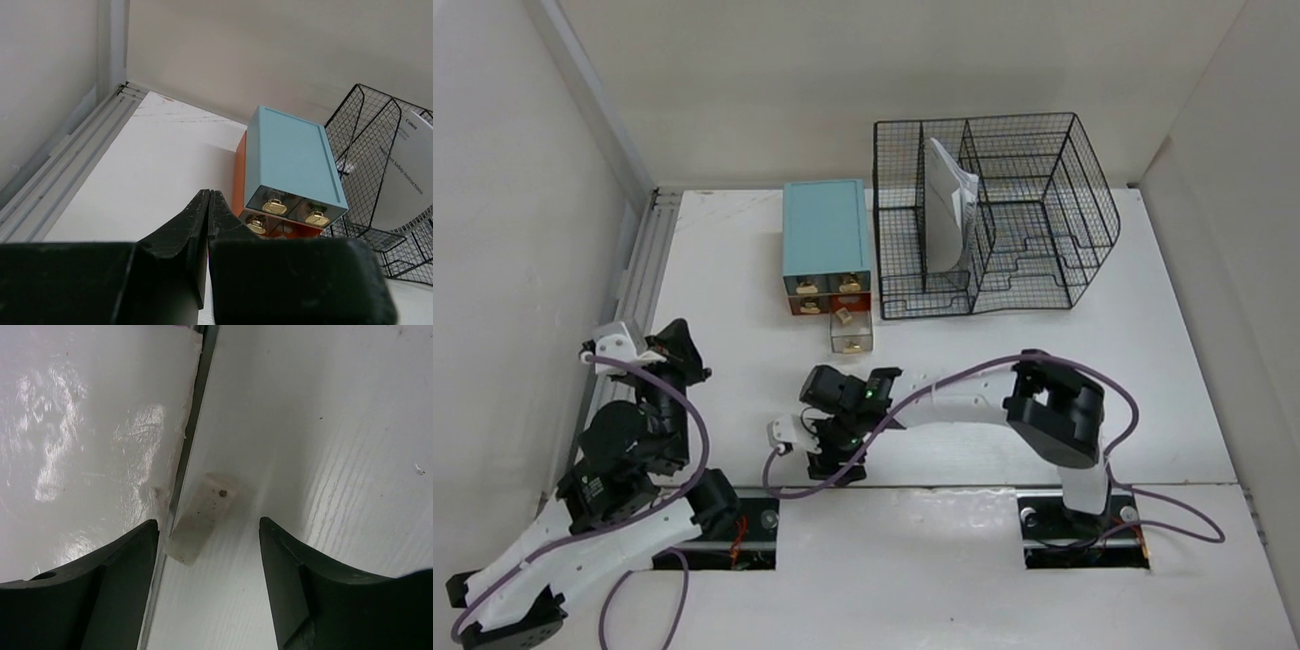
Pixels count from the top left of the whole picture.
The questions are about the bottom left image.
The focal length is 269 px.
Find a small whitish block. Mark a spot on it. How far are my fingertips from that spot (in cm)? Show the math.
Where the fingertips would meet: at (208, 524), depth ≈ 14.9 cm
Small whitish block: at (203, 517), depth ≈ 14.9 cm
Ahead = object depth - fingertip depth = 14.9 - 14.9 = 0.0 cm
Right of the fingertips ≈ -0.3 cm
Down from the fingertips ≈ -0.3 cm
Straight-line distance = √(ahead² + right² + down²) = √(0.0² + (-0.3)² + (-0.3)²) = 0.4 cm
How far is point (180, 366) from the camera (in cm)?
13.5
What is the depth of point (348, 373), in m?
0.12
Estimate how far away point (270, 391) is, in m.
0.13
